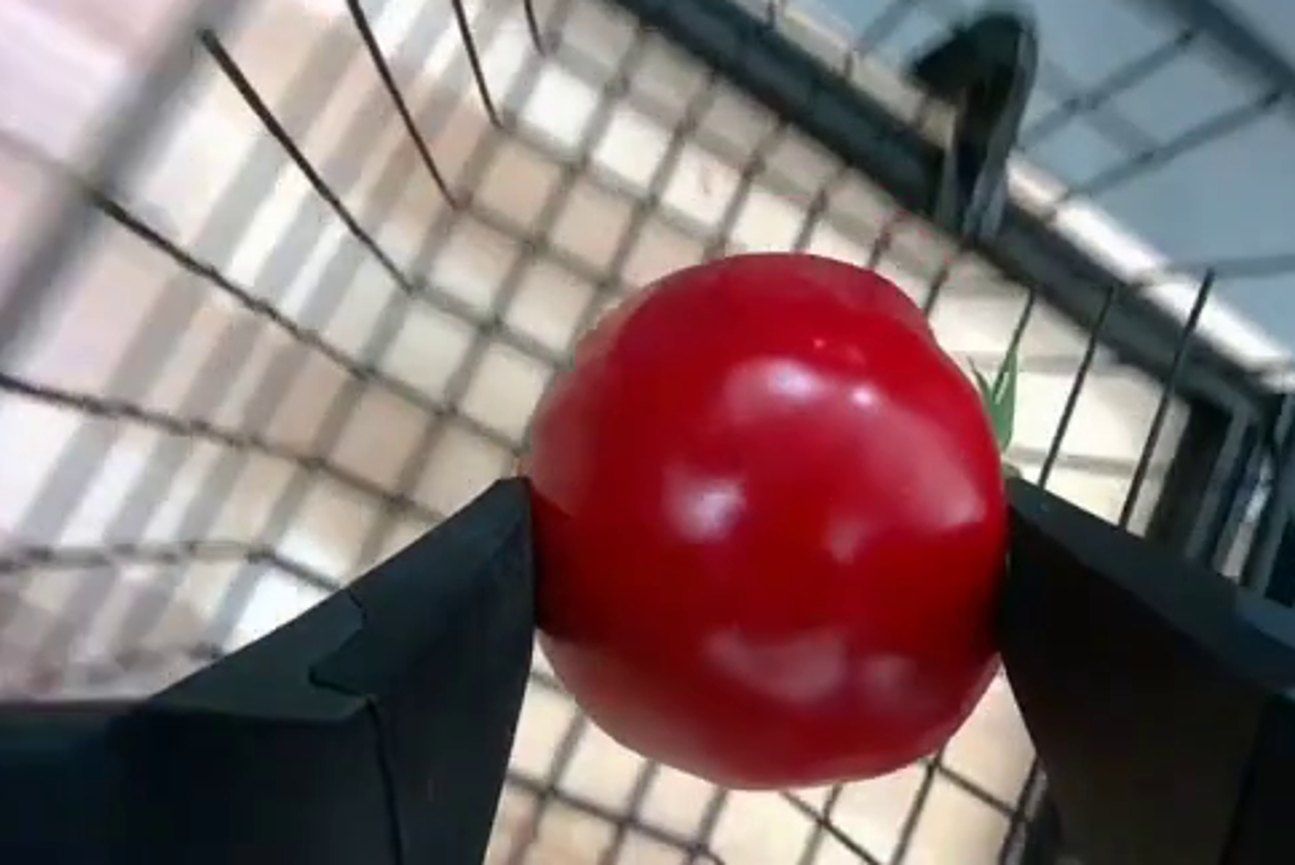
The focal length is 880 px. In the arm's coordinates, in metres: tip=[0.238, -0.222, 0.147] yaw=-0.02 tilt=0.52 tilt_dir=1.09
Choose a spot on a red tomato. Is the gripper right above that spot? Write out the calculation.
Red tomato: pixel (766, 518)
Where the gripper would land: (782, 526)
Offset right in the picture ≈ -0.009 m
Offset up in the picture ≈ 0.002 m
Picture right, in the arm's axes = (cos(yaw), sin(yaw)) = (cos(-0.02), sin(-0.02)) = (1.000, -0.020)
Picture up, in the arm's axes = (-sin(yaw), cos(yaw)) = (0.020, 1.000)
Move = offset right × picture right + offset up × picture up = -0.009 × (1.000, -0.020) + 0.002 × (0.020, 1.000) = (-0.009, 0.002) m
Goal = tip + move = (0.238, -0.222) + (-0.009, 0.002) = (0.229, -0.220) m
Length of the move = √((-0.009)² + 0.002²) = 0.009 m
Lined up (within 0.02 m)? 0.009 < 0.02, so yes
